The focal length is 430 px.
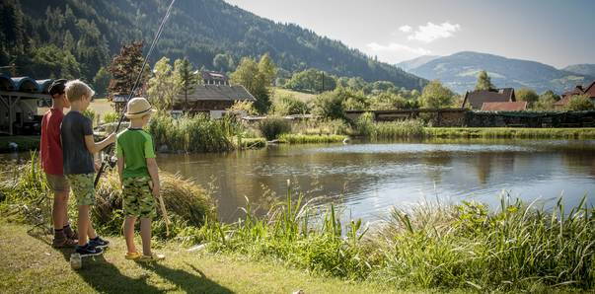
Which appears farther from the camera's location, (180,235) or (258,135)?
(258,135)

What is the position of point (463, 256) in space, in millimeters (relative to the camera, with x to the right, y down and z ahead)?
(1851, 1218, 4852)

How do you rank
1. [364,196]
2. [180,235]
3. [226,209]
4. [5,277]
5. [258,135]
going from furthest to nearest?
1. [258,135]
2. [364,196]
3. [226,209]
4. [180,235]
5. [5,277]

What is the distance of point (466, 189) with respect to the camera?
41.8ft

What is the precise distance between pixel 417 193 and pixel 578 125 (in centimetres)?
4208

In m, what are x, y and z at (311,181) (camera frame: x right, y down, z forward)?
(0.47, 1.15, 14.73)

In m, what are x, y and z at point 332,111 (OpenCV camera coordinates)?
(3.48, -3.53, 43.72)

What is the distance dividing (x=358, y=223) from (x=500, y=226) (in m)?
1.68

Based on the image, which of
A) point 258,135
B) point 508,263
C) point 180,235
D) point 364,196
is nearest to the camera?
point 508,263

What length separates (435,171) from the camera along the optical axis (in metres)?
17.2

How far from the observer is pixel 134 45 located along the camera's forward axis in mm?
42781

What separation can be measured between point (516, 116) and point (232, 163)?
4026 centimetres

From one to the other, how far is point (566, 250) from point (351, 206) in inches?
223

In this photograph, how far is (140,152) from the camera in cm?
453

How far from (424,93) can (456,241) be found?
247ft

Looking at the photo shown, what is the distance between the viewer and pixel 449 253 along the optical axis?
187 inches

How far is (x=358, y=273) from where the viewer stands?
4.84 m

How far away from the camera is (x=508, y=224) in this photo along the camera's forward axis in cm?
523

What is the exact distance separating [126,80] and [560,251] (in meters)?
43.6

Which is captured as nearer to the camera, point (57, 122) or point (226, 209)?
point (57, 122)

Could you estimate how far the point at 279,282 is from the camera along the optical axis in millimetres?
4176

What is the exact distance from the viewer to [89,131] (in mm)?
4602

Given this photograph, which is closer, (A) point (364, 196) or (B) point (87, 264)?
(B) point (87, 264)
